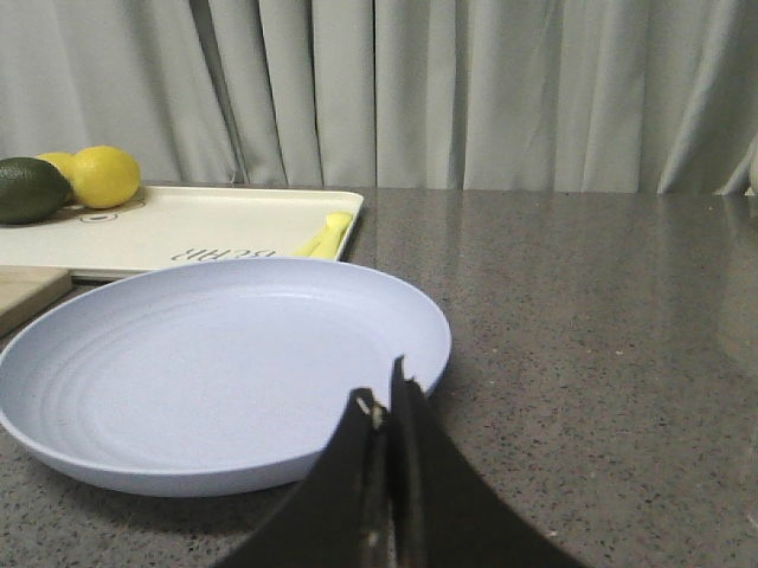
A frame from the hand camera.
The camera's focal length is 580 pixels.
Query: Determine the axial distance between the fingertips and the plate seen at 193,379. (in inches) Digits only.
Result: 7.0
Query: The plate seen at 193,379, left or right of the fingertips, and how much? (in inches) Digits only. Positive means right.
Result: -4.0
